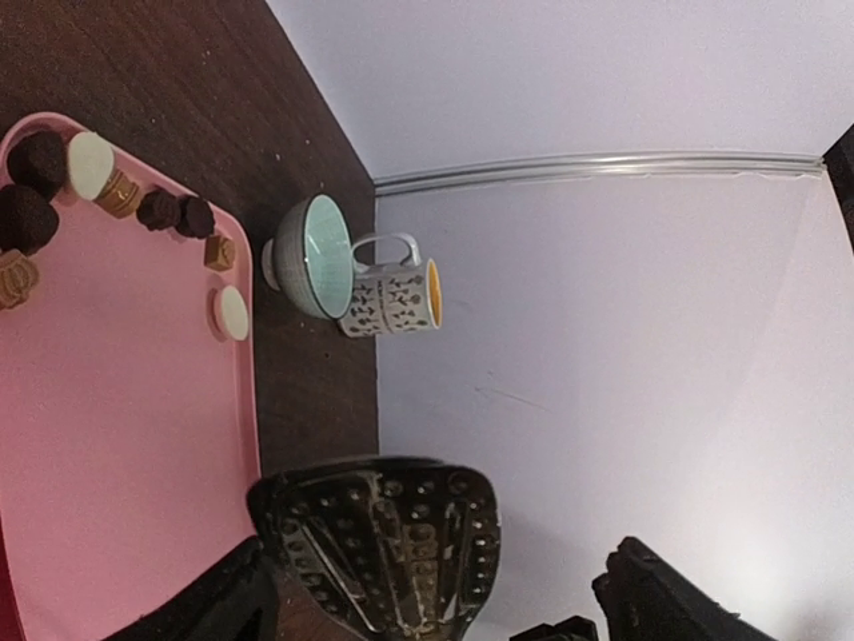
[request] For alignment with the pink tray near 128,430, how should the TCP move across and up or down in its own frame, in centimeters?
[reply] Left: 17.2 cm / down: 4.4 cm
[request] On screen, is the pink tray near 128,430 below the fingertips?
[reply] No
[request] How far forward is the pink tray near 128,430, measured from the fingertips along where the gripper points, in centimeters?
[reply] Around 9.7 cm
